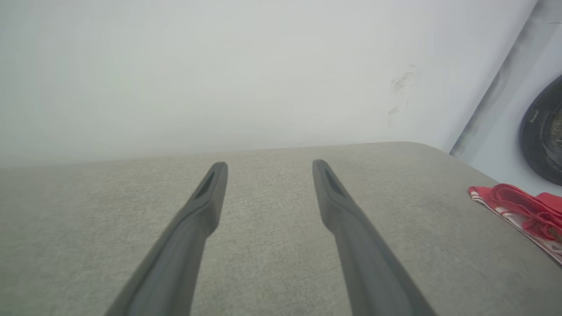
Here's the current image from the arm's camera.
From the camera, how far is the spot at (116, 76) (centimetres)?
39.7cm
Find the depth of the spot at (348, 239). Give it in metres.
0.066m
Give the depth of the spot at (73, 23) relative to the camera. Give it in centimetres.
33.8cm
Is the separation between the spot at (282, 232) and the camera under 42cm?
yes
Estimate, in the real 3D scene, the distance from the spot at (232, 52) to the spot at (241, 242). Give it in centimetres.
38.8cm
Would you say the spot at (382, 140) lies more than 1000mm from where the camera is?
no
